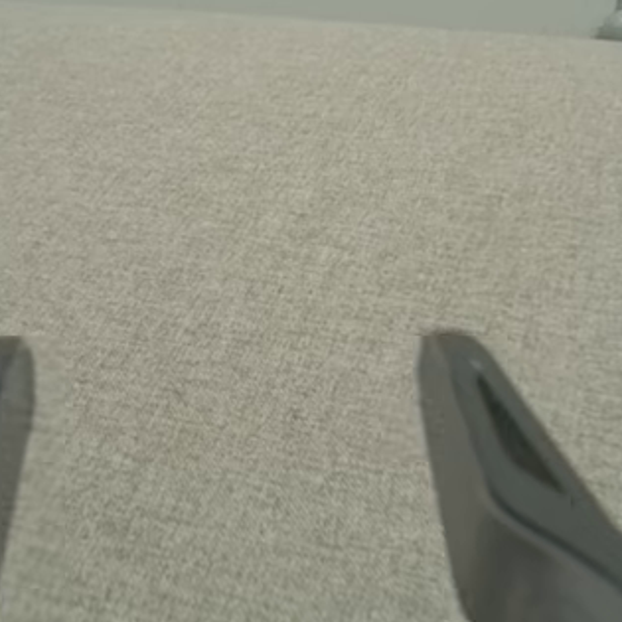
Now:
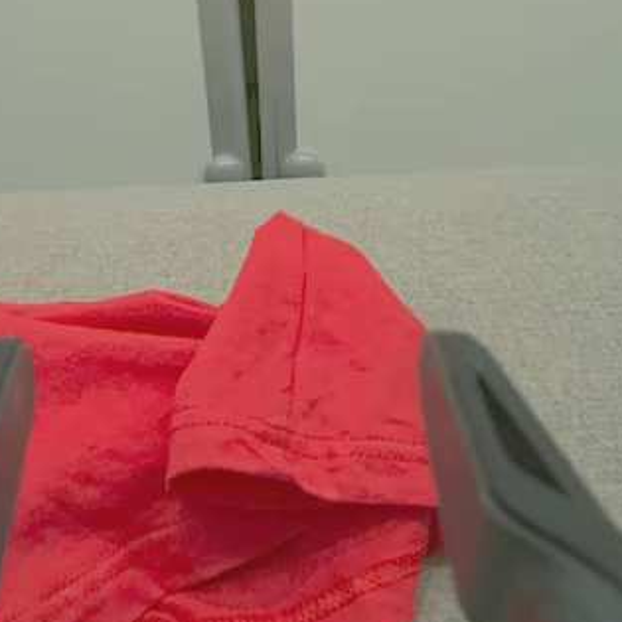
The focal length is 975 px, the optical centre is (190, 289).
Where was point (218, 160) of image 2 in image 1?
[621, 16]
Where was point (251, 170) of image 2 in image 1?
out of view
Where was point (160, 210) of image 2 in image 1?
out of view
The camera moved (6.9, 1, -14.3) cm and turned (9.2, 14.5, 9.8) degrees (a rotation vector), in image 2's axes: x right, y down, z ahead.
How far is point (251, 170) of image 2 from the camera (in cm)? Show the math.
Match in image 1: out of view, so can't triangulate
Estimated depth ~ 91.9 cm
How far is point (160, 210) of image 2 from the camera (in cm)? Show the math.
Match in image 1: out of view, so can't triangulate
Estimated depth ~ 49.4 cm
